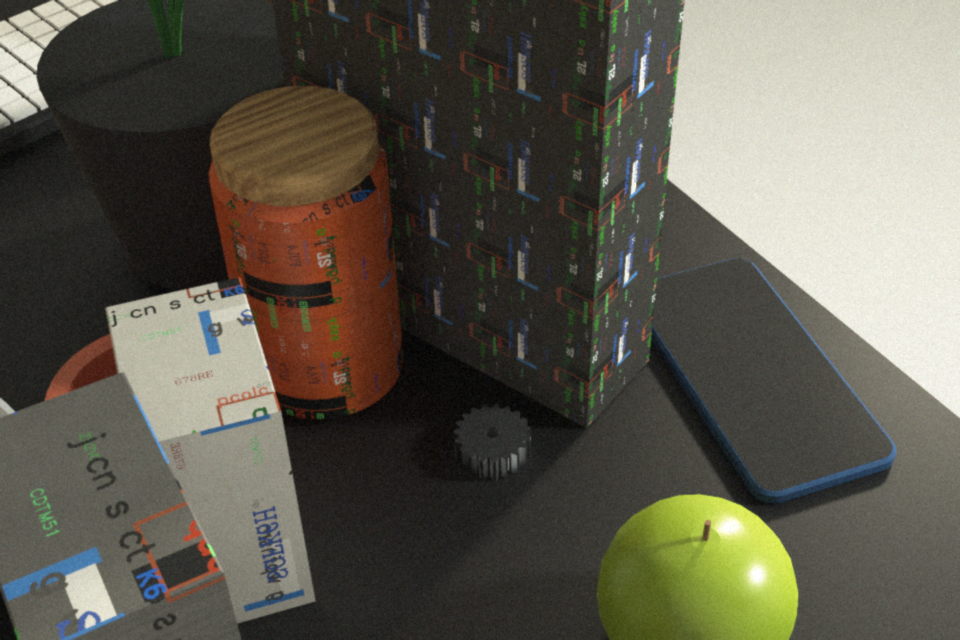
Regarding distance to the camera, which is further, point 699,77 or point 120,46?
point 699,77

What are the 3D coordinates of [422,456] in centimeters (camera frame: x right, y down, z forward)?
(-2.8, 6.7, 64.3)

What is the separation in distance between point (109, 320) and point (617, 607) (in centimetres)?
23.3

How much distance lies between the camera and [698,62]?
2.303m

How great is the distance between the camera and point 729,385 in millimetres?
662

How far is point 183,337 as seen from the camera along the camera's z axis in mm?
525

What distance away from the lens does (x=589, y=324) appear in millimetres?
606

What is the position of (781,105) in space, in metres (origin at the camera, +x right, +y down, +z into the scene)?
(0.504, -0.358, 2.204)

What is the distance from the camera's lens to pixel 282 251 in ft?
1.899

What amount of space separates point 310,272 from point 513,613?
0.175 meters

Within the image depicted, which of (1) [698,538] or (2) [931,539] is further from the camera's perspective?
(2) [931,539]

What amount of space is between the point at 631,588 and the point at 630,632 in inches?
0.68

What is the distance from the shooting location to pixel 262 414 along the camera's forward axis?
495 mm

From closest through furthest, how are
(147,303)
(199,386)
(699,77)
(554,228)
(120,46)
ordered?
1. (199,386)
2. (147,303)
3. (554,228)
4. (120,46)
5. (699,77)

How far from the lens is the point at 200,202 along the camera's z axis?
2.221 feet

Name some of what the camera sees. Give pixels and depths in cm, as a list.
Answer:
- gear [492,442]: 63.0 cm
- phone [763,383]: 66.3 cm

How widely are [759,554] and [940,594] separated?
0.391 ft

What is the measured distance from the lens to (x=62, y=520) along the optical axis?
1.325 ft
